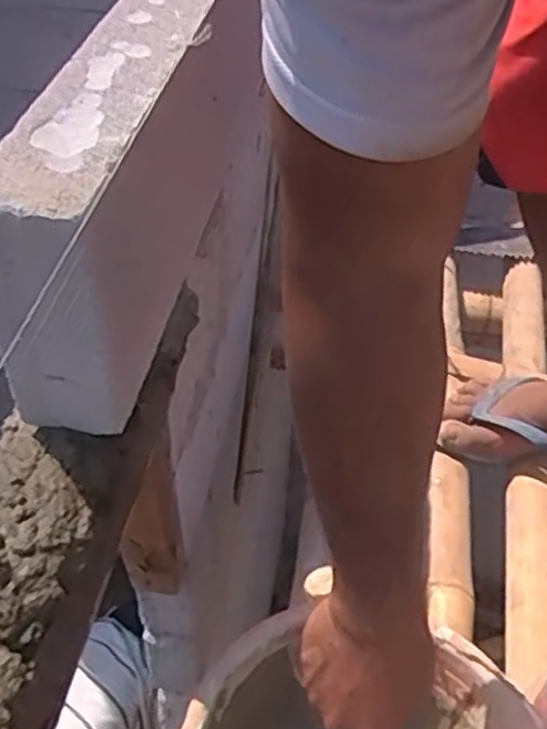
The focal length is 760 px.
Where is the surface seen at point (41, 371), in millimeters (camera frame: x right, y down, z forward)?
(-147, 4, 485)

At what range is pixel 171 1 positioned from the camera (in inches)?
23.44

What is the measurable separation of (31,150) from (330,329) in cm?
21.2

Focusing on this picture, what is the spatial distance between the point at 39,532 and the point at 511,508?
587 mm

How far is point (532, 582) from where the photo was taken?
0.821 m

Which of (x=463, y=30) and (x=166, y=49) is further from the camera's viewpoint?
(x=166, y=49)

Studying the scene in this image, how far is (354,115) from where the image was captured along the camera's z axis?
0.290 m

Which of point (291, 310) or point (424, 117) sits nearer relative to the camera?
point (424, 117)

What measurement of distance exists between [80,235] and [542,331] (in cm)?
80.8

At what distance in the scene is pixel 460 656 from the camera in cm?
58.2

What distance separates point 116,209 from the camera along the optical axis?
441 mm

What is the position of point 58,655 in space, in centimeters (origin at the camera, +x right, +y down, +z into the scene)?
(-13.3, 17.9, 48.6)

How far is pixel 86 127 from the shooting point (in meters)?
0.465

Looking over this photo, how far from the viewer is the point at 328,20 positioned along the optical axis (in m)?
0.267

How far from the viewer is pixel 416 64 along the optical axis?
10.62 inches

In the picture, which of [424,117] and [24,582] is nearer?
[424,117]

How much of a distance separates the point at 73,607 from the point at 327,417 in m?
0.221

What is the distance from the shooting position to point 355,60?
10.81 inches

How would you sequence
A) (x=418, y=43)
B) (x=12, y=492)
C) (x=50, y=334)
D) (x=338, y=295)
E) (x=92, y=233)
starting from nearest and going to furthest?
(x=418, y=43), (x=338, y=295), (x=92, y=233), (x=50, y=334), (x=12, y=492)

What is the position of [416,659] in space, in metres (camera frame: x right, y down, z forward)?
(0.093, 0.190, 0.504)

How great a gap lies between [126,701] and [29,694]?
152.0 cm

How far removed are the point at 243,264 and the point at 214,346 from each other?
0.528 feet

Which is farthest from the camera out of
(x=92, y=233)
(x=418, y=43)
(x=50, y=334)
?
(x=50, y=334)
